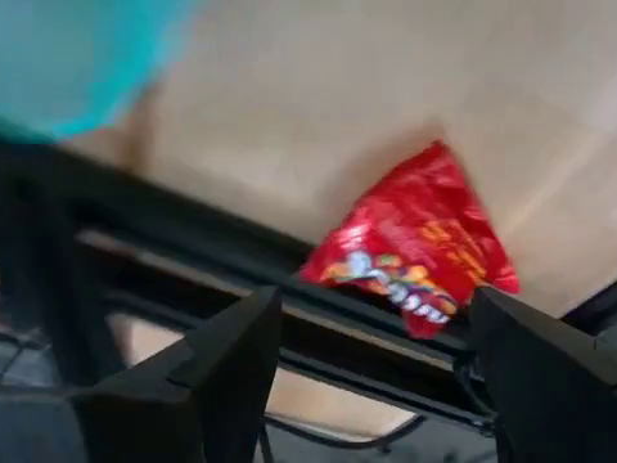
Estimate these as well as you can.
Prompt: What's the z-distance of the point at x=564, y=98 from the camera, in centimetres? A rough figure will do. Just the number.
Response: 11

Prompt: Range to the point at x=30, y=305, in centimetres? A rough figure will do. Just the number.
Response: 13

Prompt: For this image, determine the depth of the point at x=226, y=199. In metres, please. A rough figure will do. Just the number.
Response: 0.17

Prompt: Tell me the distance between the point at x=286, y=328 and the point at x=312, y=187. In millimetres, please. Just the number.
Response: 73

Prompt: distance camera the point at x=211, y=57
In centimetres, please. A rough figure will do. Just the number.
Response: 13

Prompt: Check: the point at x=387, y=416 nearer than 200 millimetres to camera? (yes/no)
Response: no

